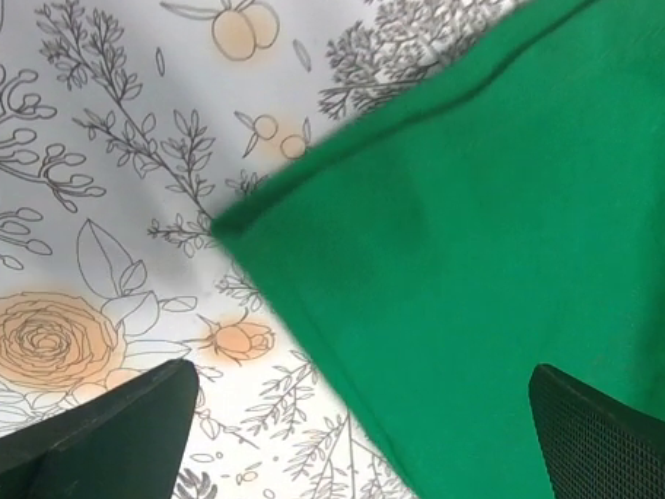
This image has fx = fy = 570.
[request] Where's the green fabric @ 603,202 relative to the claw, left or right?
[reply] Right
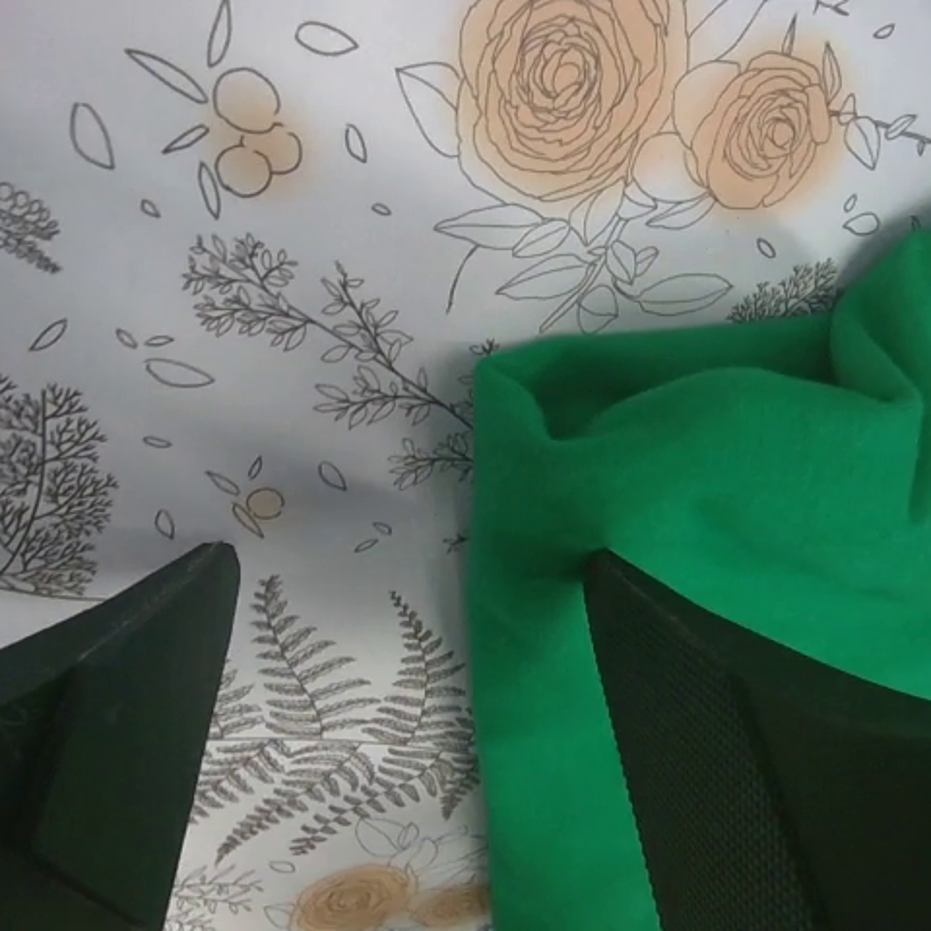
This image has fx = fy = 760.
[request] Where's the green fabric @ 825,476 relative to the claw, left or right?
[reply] Right
